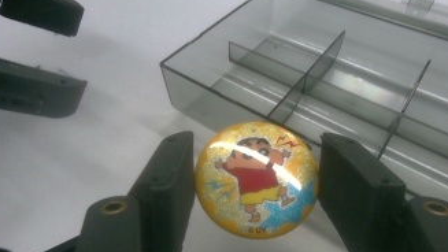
**Give your best guess for how wide the round badge at column 256, row 171 is.
A: 3.6 in B: 2.3 in C: 1.4 in D: 5.7 in**
C: 1.4 in

